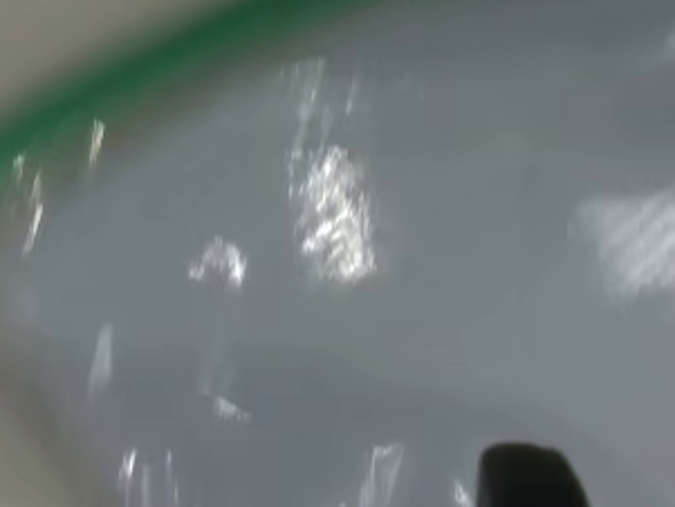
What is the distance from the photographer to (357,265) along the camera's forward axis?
0.324 meters

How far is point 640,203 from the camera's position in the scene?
1.095 ft

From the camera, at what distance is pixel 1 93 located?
1.048ft

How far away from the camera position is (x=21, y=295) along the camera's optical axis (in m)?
0.315

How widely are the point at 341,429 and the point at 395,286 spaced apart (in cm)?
3.6

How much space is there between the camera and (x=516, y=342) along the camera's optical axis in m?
0.327

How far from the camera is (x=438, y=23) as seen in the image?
333 mm

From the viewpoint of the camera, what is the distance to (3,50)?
0.321 m

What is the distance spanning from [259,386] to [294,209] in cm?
4.3

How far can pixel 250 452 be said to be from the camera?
318 millimetres

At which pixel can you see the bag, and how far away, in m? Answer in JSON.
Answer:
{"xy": [572, 194], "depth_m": 0.332}

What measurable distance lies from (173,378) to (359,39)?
92 millimetres

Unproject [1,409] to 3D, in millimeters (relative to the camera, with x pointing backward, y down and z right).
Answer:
(-313, 36, -77)

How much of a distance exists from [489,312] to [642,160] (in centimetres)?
5.3

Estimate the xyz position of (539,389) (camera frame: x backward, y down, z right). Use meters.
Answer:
(-0.327, 0.032, 0.048)
